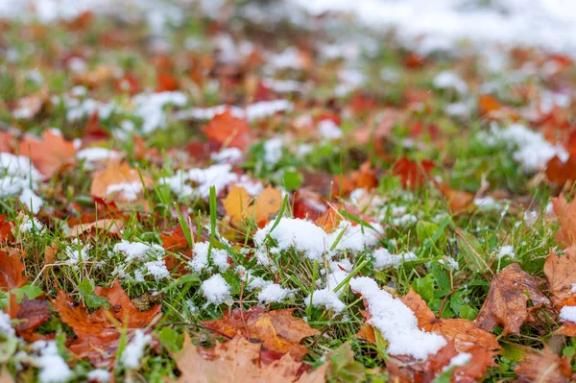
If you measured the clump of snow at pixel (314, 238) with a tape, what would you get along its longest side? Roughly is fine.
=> Approximately 4 inches.
